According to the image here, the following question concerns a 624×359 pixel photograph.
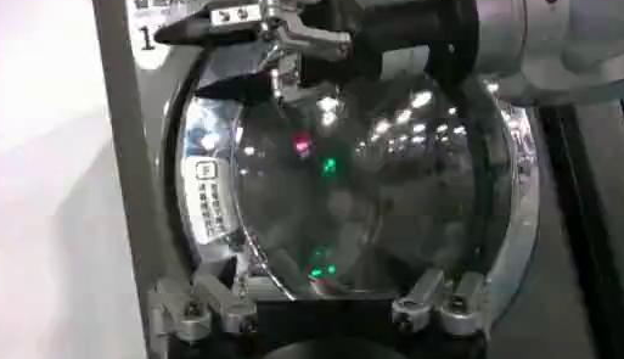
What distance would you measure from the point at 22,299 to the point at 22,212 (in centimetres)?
25.9

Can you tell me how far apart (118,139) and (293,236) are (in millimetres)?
269

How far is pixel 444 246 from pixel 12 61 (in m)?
1.39

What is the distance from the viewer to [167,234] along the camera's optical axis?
19.87 inches

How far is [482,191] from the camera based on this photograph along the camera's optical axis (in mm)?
623

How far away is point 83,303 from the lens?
1.19 metres

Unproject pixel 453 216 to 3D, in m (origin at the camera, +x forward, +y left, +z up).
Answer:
(0.618, -0.214, -0.055)

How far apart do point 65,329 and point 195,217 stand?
946 millimetres

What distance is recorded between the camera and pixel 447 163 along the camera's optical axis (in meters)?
0.63

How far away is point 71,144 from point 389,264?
111.4 cm

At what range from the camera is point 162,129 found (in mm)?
511

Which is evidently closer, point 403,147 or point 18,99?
point 403,147

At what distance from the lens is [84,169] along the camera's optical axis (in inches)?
48.66

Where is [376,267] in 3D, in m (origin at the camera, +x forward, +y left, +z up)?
(0.585, -0.092, -0.126)

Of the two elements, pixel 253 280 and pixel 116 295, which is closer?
pixel 253 280

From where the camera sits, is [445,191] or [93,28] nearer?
[445,191]

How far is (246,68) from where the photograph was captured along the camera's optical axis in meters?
0.55

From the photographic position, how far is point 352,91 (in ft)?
1.96

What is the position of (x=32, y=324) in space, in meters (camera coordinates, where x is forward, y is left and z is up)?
(1.151, 0.824, -0.426)

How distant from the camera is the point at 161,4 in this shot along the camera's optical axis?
52.4 centimetres

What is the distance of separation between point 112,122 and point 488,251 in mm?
559
